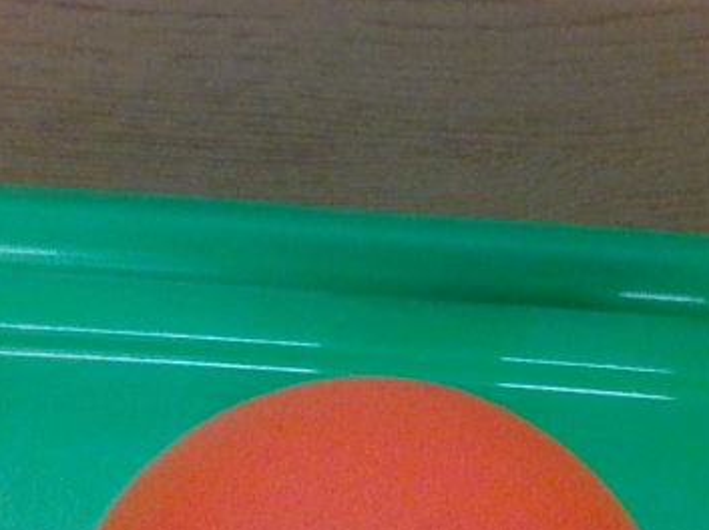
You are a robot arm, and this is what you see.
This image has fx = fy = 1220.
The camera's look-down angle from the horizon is 88 degrees.
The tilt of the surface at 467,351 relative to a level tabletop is 25 degrees.
